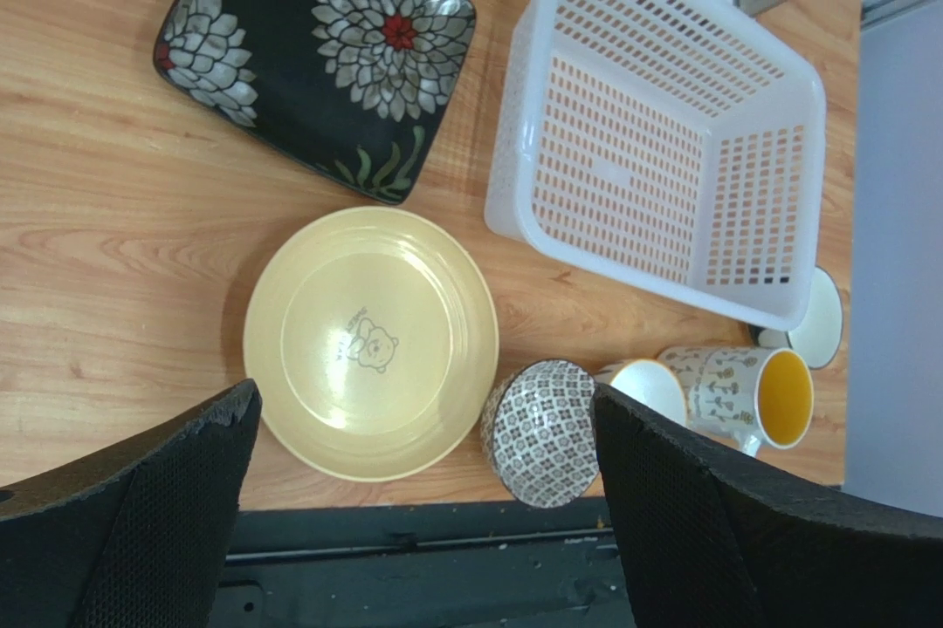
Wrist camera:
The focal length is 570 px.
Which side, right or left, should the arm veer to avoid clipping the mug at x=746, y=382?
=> left
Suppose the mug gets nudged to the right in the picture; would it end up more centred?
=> no
